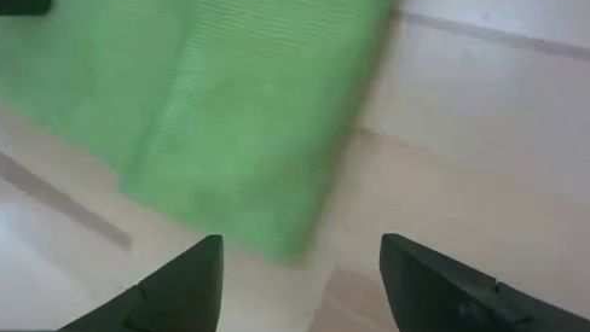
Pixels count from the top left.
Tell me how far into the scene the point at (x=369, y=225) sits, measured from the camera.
5.8 inches

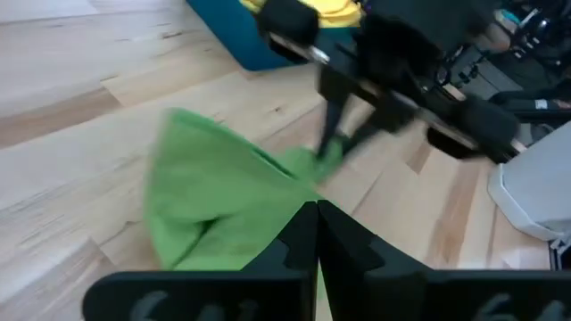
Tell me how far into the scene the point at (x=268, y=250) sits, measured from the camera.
2.6 inches

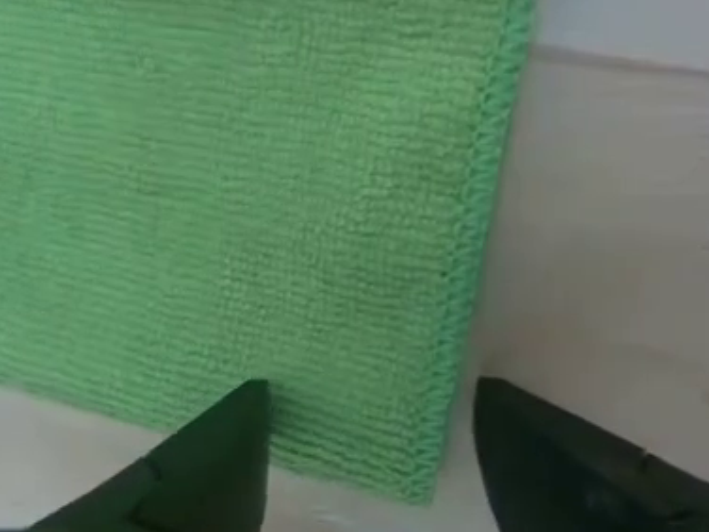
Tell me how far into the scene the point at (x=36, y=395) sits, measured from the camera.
5.0 inches

